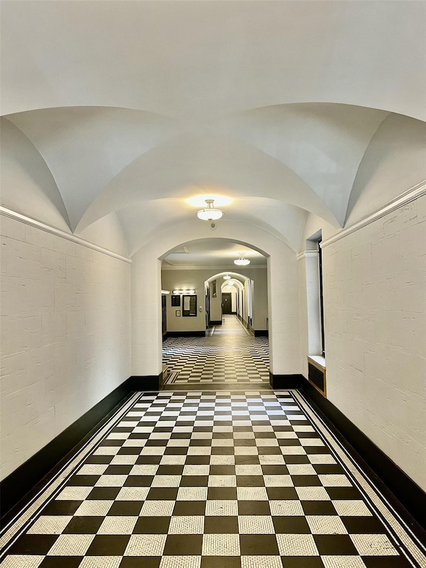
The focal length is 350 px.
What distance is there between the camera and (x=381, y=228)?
10.8 ft

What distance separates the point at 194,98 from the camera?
2.66 meters

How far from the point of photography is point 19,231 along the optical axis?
3.24 metres

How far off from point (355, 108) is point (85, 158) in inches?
103

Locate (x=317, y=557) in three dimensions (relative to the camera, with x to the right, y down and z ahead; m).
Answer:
(0.71, 1.85, 2.38)

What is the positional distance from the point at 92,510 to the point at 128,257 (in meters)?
4.82

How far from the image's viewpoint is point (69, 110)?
291 cm

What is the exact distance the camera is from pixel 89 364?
4898mm

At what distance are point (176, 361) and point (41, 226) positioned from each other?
7622mm

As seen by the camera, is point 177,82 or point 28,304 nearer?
point 177,82

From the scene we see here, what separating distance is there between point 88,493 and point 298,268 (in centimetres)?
533

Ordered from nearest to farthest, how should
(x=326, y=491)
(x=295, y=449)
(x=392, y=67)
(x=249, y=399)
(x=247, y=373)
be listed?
1. (x=392, y=67)
2. (x=326, y=491)
3. (x=295, y=449)
4. (x=249, y=399)
5. (x=247, y=373)

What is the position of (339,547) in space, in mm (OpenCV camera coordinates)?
(884, 1842, 2467)

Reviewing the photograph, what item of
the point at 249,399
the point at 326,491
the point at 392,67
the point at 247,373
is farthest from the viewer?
the point at 247,373

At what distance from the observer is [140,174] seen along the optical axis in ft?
13.4

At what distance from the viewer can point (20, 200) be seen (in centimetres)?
325

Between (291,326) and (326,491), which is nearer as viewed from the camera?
(326,491)

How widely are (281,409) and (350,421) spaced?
67.7 inches

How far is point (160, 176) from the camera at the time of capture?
4.28m

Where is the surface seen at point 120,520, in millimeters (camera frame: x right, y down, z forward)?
(-743, 1890, 2816)

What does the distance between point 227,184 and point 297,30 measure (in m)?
2.76

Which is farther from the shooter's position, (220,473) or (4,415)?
(220,473)

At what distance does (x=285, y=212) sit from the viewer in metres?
6.45
